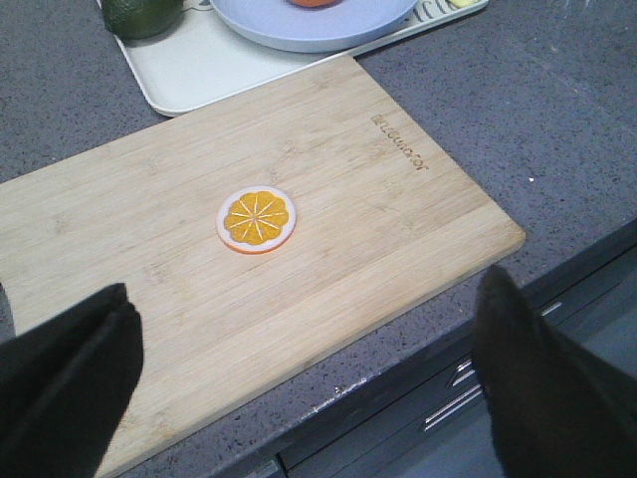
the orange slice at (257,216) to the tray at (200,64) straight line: 207 millimeters
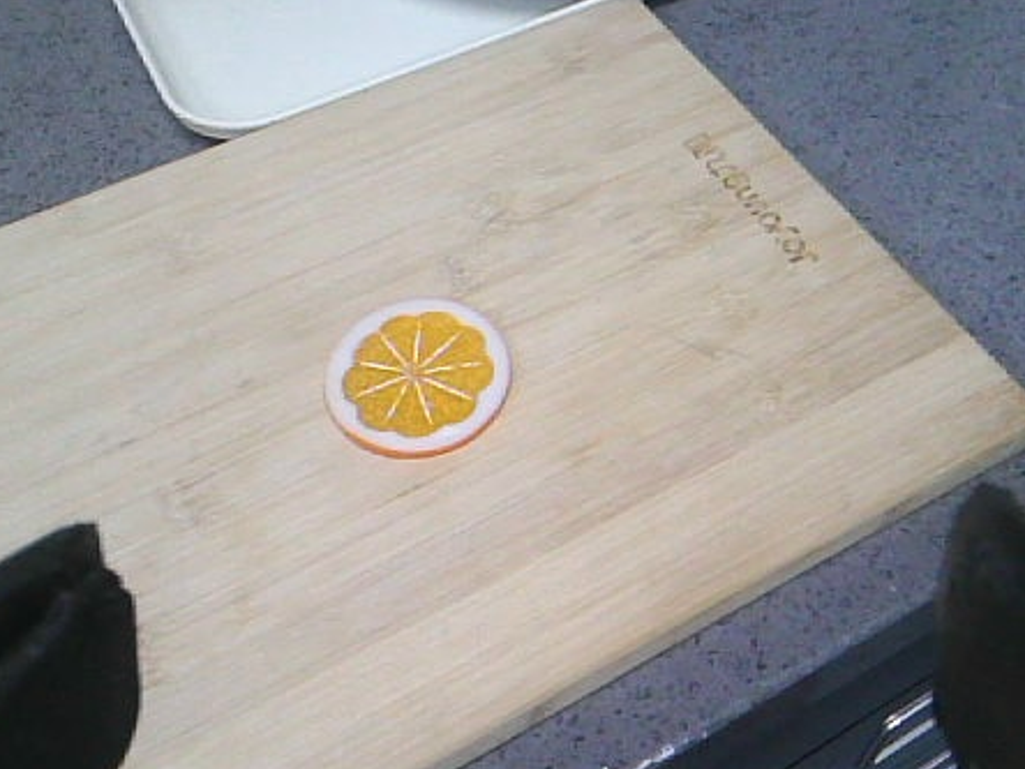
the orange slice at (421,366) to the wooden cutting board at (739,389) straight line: 99 millimeters
